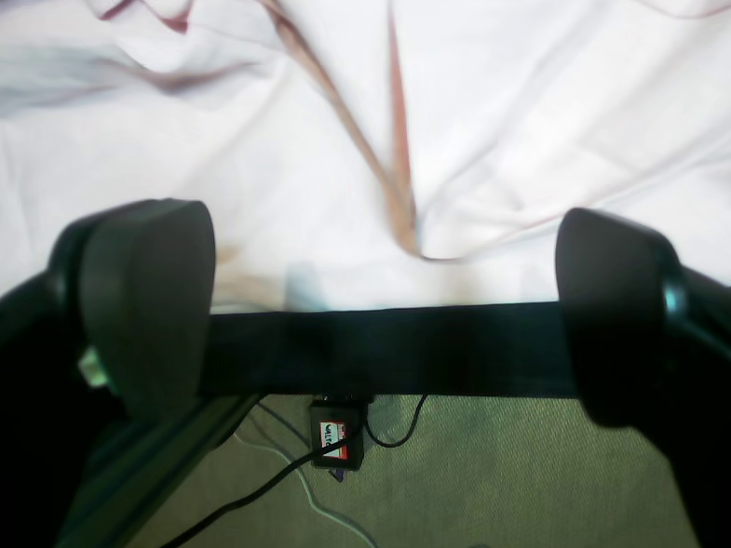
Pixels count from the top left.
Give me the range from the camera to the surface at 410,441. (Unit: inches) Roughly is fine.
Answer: 38 inches
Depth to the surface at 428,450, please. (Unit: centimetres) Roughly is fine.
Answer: 96 centimetres
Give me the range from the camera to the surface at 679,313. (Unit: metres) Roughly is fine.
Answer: 0.06 metres
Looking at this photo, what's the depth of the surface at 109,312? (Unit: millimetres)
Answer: 67 millimetres
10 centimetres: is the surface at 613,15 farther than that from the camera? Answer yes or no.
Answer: Yes
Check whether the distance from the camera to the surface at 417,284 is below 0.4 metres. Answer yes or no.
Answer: Yes
